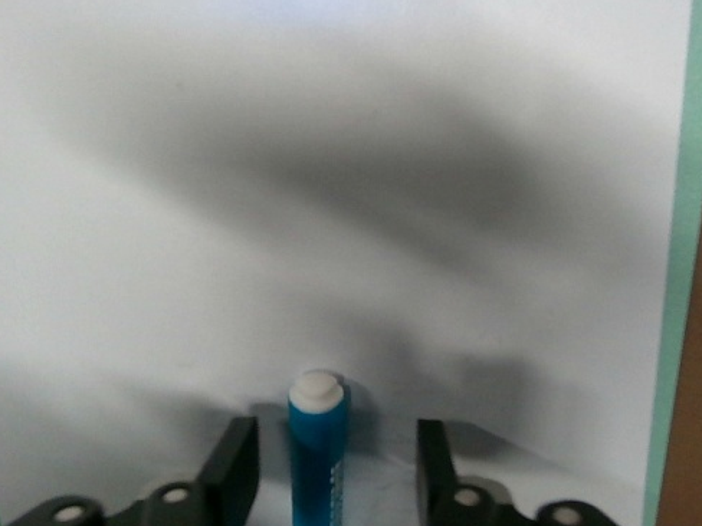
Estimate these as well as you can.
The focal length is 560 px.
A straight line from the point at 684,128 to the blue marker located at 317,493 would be 13.8 centimeters long.
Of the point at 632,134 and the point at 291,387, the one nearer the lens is the point at 632,134.
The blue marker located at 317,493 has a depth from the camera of 16.1 centimeters.
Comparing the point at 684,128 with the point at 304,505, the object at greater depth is the point at 304,505.
